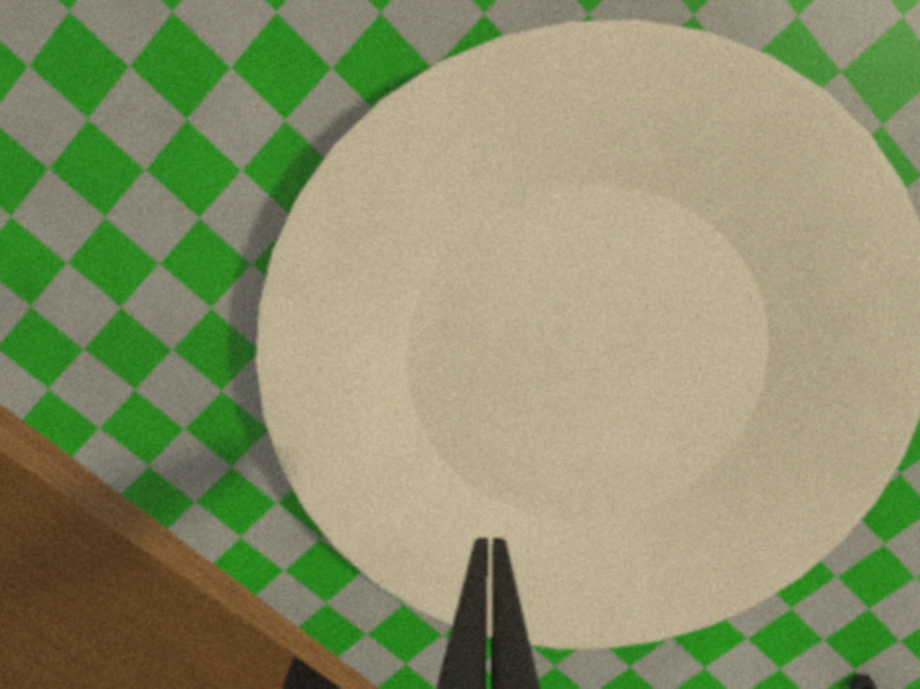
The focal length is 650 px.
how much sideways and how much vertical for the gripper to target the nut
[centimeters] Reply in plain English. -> Roughly 15.7 centimeters right and 14.5 centimeters down.
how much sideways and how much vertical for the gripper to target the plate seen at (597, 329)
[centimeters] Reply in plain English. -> Roughly 3.7 centimeters right and 1.2 centimeters up.
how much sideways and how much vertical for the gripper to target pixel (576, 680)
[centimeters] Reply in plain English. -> Roughly 3.7 centimeters right and 15.1 centimeters down.
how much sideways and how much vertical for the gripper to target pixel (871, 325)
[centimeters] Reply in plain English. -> Roughly 12.6 centimeters right and 1.9 centimeters up.
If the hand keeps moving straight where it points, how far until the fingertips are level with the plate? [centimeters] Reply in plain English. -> Approximately 9.8 centimeters.
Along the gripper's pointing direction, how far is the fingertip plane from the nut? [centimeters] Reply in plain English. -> 8.8 centimeters.
